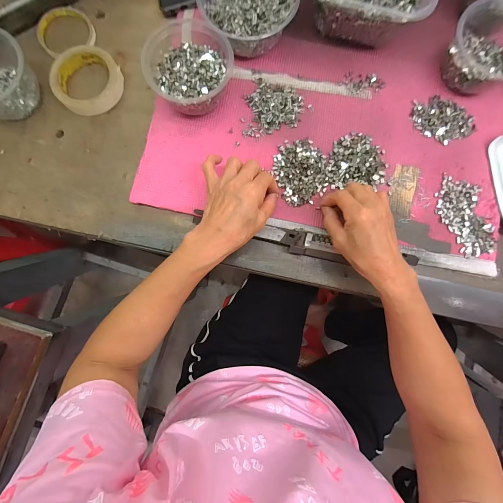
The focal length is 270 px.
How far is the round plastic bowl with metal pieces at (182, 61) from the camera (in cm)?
37.0
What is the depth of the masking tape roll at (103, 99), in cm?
39.8
